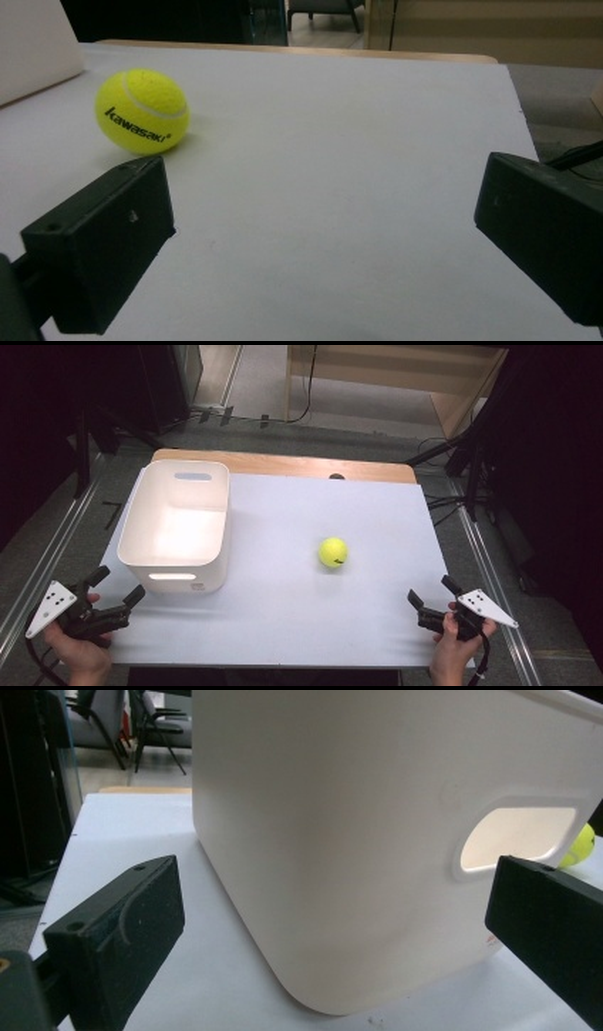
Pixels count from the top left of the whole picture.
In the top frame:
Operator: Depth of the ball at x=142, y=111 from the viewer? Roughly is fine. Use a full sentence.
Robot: The distance from the camera to the ball at x=142, y=111 is 22 cm.
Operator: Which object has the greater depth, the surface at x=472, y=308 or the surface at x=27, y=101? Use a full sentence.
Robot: Out of the surface at x=472, y=308 and the surface at x=27, y=101, the one further from the camera is the surface at x=27, y=101.
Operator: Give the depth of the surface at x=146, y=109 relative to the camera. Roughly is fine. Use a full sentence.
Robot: The estimated depth of the surface at x=146, y=109 from the camera is 22 cm.
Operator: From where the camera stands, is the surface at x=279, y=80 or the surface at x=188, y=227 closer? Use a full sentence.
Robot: In this photo, of the surface at x=279, y=80 and the surface at x=188, y=227, the one closer to the camera is the surface at x=188, y=227.
